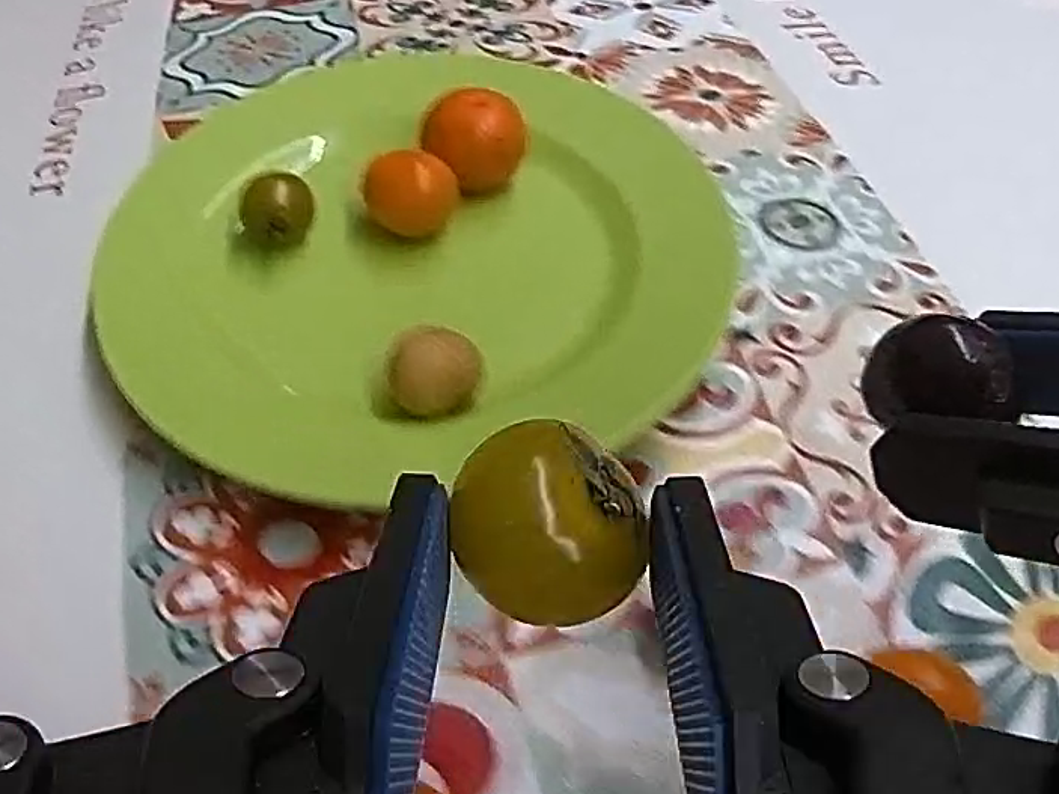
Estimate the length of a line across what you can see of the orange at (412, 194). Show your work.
True span: about 3.3 cm
Endpoints: (362, 194), (458, 194)
Apparent span = 458 - 362 = 96 px
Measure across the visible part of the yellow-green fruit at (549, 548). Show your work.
True span: about 2.8 cm
Endpoints: (521, 422), (566, 623)
Apparent span = sqrt((566 - 521)^2 + (623 - 422)^2) = 206 px
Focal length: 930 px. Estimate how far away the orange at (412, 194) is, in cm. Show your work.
Depth = focal length * true span / apparent span = 930 * 3.3 / 96 = 32.0 cm
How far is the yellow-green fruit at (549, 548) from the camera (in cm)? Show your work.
Depth = focal length * true span / apparent span = 930 * 2.8 / 206 = 12.6 cm
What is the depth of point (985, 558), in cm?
24.3
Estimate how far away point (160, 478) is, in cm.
25.7
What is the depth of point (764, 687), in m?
0.083
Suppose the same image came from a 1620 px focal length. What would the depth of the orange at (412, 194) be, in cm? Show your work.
Depth = focal length * true span / apparent span = 1620 * 3.3 / 96 = 55.7 cm
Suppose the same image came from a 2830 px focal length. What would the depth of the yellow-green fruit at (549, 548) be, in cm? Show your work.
Depth = focal length * true span / apparent span = 2830 * 2.8 / 206 = 38.5 cm
